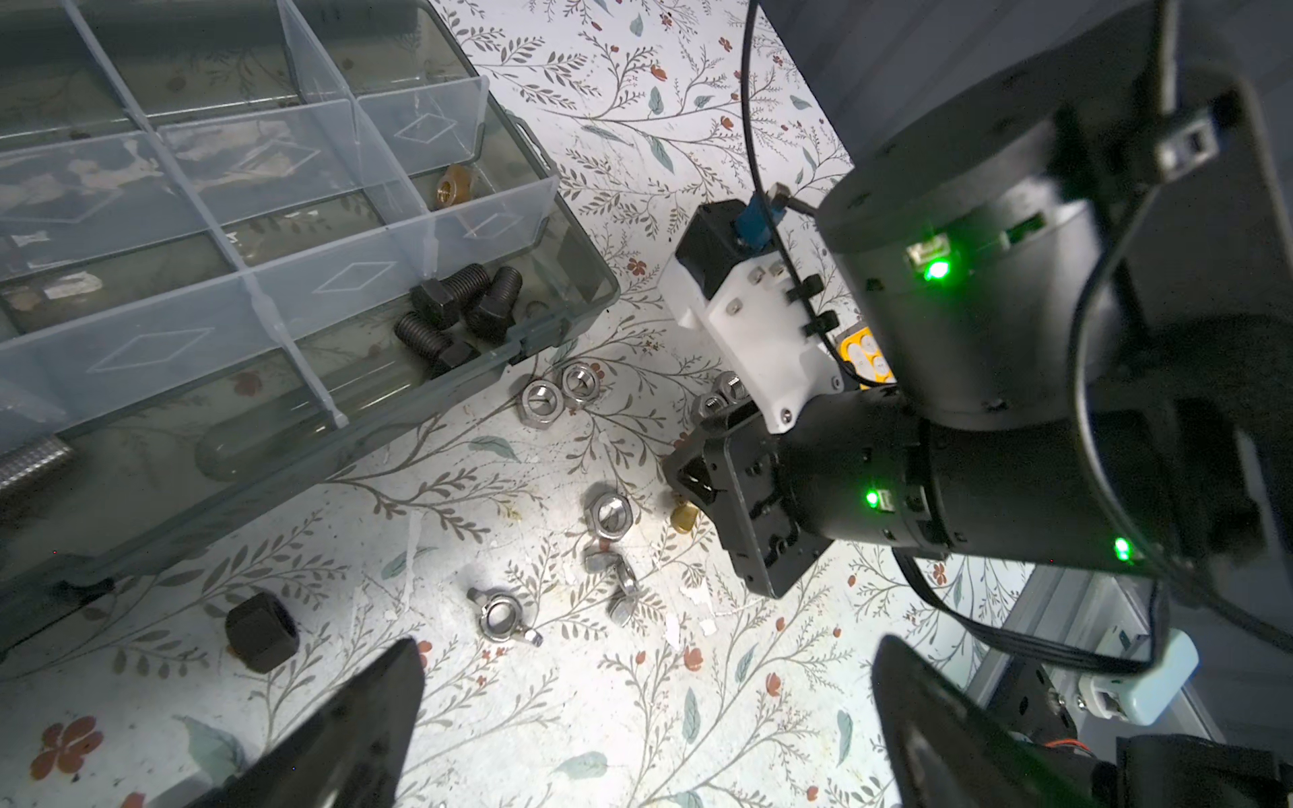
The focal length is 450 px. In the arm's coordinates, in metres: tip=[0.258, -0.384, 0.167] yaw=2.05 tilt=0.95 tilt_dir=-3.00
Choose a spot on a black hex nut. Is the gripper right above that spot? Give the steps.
Black hex nut: pixel (261, 631)
Spot straight below the gripper: (516, 640)
Offset right in the image ≈ -0.095 m
Offset up in the image ≈ 0.006 m
Image right, in the arm's axes = (cos(yaw), sin(yaw)) = (cos(2.05), sin(2.05)) = (-0.461, 0.887)
Image up, in the arm's axes = (-sin(yaw), cos(yaw)) = (-0.887, -0.461)
Move = offset right · image right + offset up · image up = -0.095 · (-0.461, 0.887) + 0.006 · (-0.887, -0.461) = (0.038, -0.087) m
Goal = tip + move = (0.258, -0.384) + (0.038, -0.087) = (0.296, -0.471) m
Distance to move = √(0.038² + (-0.087)²) = 0.095 m
Lined up (within 0.02 m)? 0.095 ≥ 0.02, so no
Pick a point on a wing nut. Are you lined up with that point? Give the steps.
Wing nut: pixel (500, 615)
Spot straight below the gripper: (516, 640)
Offset right in the image ≈ -0.007 m
Offset up in the image ≈ 0.010 m
Image right, in the arm's axes = (cos(yaw), sin(yaw)) = (cos(2.05), sin(2.05)) = (-0.461, 0.887)
Image up, in the arm's axes = (-sin(yaw), cos(yaw)) = (-0.887, -0.461)
Move = offset right · image right + offset up · image up = -0.007 · (-0.461, 0.887) + 0.010 · (-0.887, -0.461) = (-0.006, -0.011) m
Goal = tip + move = (0.258, -0.384) + (-0.006, -0.011) = (0.252, -0.395) m
Distance to move = √((-0.006)² + (-0.011)²) = 0.013 m
Lined up (within 0.02 m)? 0.013 < 0.02, so yes
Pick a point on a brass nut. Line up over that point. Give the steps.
Brass nut: pixel (453, 186)
Spot straight below the gripper: (516, 640)
Offset right in the image ≈ -0.062 m
Offset up in the image ≈ 0.221 m
Image right, in the arm's axes = (cos(yaw), sin(yaw)) = (cos(2.05), sin(2.05)) = (-0.461, 0.887)
Image up, in the arm's axes = (-sin(yaw), cos(yaw)) = (-0.887, -0.461)
Move = offset right · image right + offset up · image up = -0.062 · (-0.461, 0.887) + 0.221 · (-0.887, -0.461) = (-0.167, -0.157) m
Goal = tip + move = (0.258, -0.384) + (-0.167, -0.157) = (0.091, -0.541) m
Distance to move = √((-0.167)² + (-0.157)²) = 0.229 m
Lined up already (within 0.02 m)? 0.229 ≥ 0.02, so no
